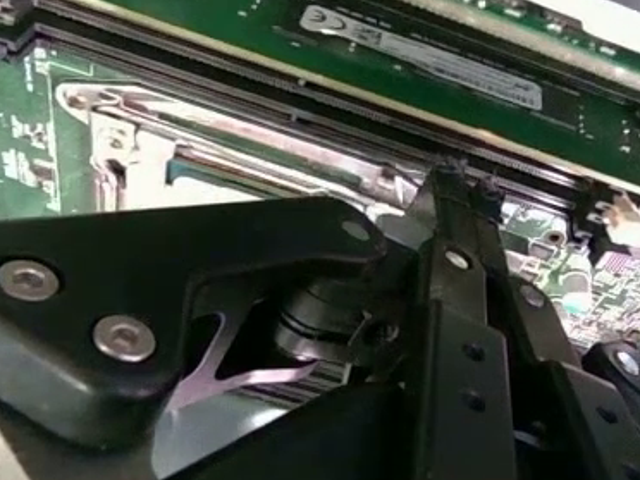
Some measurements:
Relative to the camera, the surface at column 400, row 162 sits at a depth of 6.6 inches.
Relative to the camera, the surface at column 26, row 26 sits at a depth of 6.1 inches.
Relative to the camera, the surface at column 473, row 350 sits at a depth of 3.5 inches.
